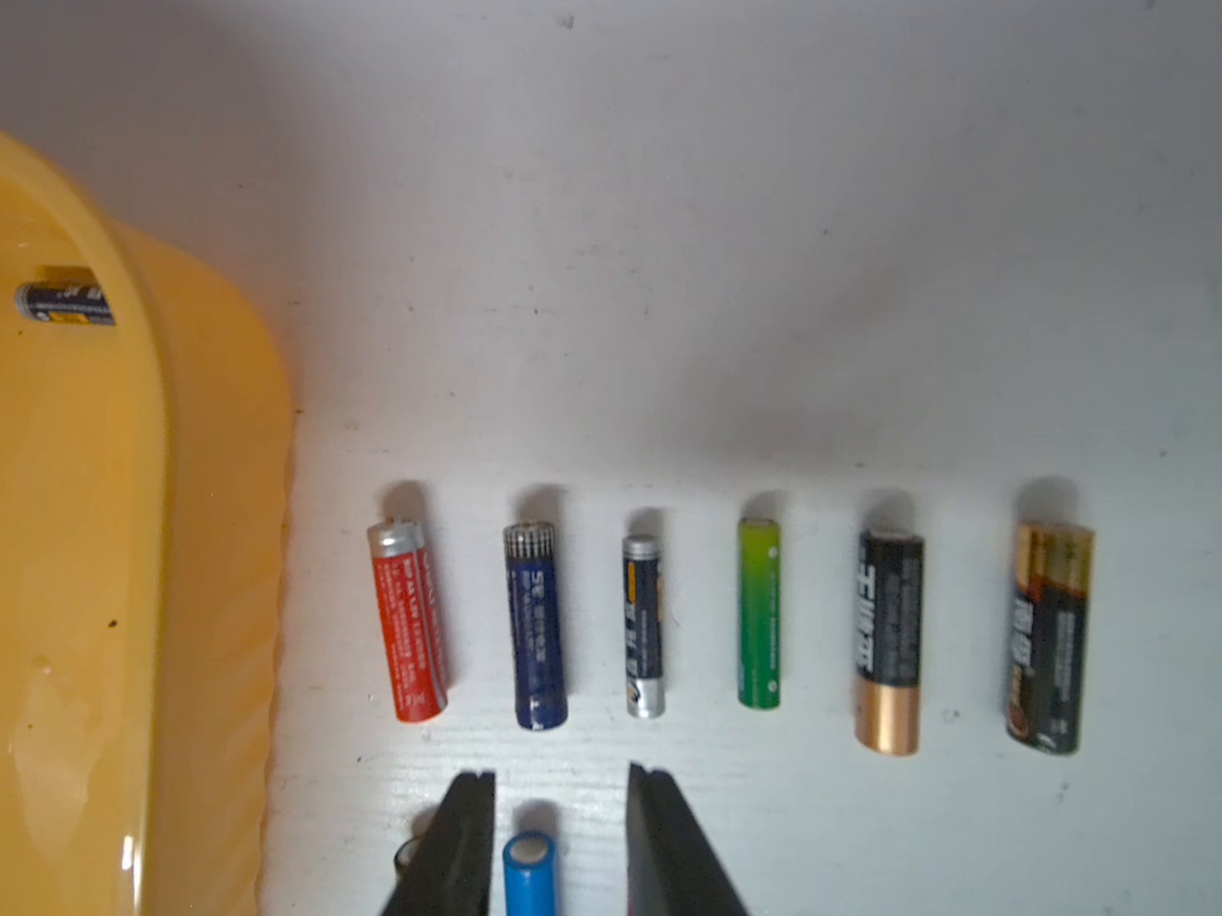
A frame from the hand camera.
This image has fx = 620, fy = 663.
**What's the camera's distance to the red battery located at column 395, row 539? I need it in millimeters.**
153 millimeters

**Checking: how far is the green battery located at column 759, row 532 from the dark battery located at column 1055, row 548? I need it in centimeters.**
6.4 centimeters

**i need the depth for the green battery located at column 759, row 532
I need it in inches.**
5.9 inches

